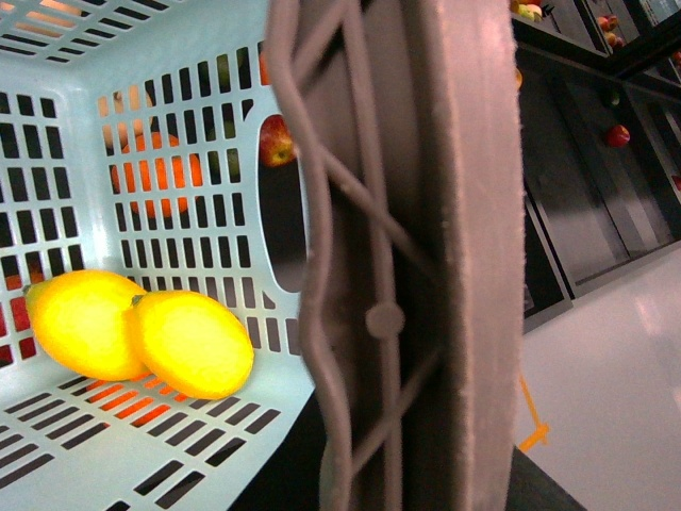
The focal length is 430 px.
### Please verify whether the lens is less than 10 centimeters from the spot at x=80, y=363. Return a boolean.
false

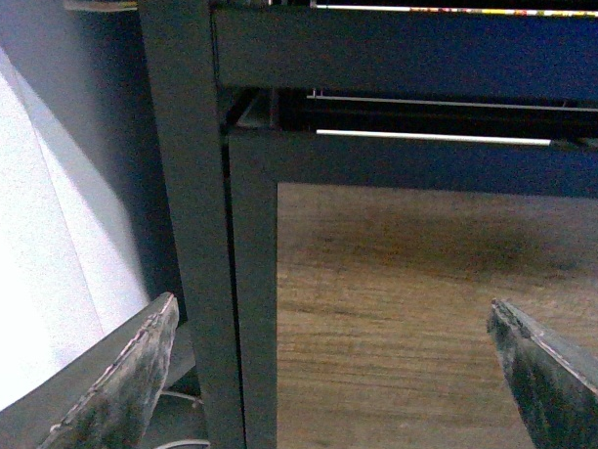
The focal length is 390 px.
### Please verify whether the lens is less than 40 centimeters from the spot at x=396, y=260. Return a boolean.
true

